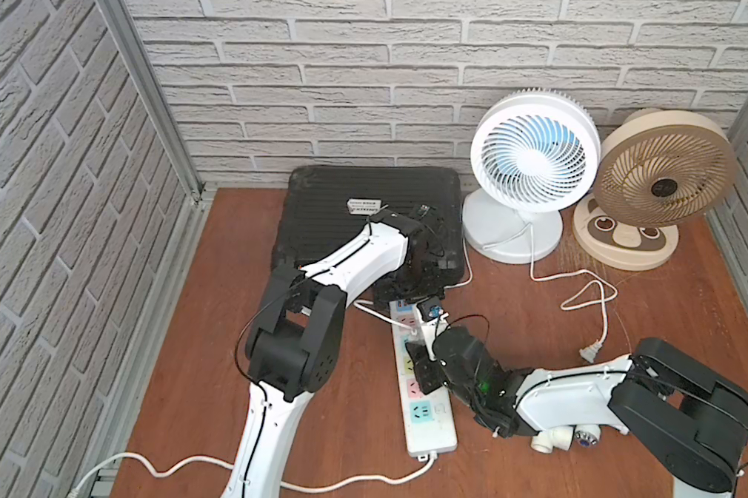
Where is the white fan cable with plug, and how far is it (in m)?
(591, 355), 0.943 m
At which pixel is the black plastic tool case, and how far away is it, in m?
(322, 205), 1.088 m
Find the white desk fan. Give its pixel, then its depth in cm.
(532, 165), 93.8 cm
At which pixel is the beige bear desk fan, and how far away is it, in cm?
(660, 172), 92.0 cm
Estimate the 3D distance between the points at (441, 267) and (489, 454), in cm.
33.6
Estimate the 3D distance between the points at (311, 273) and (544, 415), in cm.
32.8
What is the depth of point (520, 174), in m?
0.95
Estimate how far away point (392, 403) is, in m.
0.90
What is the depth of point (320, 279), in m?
0.62
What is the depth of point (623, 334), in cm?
100.0
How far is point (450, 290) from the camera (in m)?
1.06
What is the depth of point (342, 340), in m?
0.62
